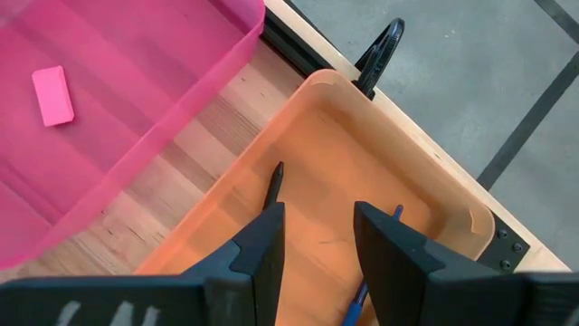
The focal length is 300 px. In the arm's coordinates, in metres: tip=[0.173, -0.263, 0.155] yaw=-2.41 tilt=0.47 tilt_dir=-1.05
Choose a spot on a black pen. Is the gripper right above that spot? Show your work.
Black pen: pixel (271, 186)
Where the gripper would land: (286, 200)
Gap right in the image ≈ -0.013 m
Gap up in the image ≈ 0.013 m
Image right, in the arm's axes = (cos(yaw), sin(yaw)) = (cos(-2.41), sin(-2.41)) = (-0.744, -0.668)
Image up, in the arm's axes = (-sin(yaw), cos(yaw)) = (0.668, -0.744)
Move = gap right × image right + gap up × image up = -0.013 × (-0.744, -0.668) + 0.013 × (0.668, -0.744) = (0.018, -0.001) m
Target = tip + move = (0.173, -0.263) + (0.018, -0.001) = (0.191, -0.264) m
Distance to move = √(0.018² + (-0.001)²) = 0.018 m
Lined up (within 0.02 m)? 0.018 < 0.02, so yes
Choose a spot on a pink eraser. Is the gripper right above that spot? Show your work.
Pink eraser: pixel (52, 95)
Where the gripper would land: (286, 200)
Gap right in the image ≈ -0.202 m
Gap up in the image ≈ 0.088 m
Image right, in the arm's axes = (cos(yaw), sin(yaw)) = (cos(-2.41), sin(-2.41)) = (-0.744, -0.668)
Image up, in the arm's axes = (-sin(yaw), cos(yaw)) = (0.668, -0.744)
Move = gap right × image right + gap up × image up = -0.202 × (-0.744, -0.668) + 0.088 × (0.668, -0.744) = (0.209, 0.069) m
Target = tip + move = (0.173, -0.263) + (0.209, 0.069) = (0.382, -0.194) m
Distance to move = √(0.209² + 0.069²) = 0.220 m
Lined up (within 0.02 m)? 0.220 ≥ 0.02, so no
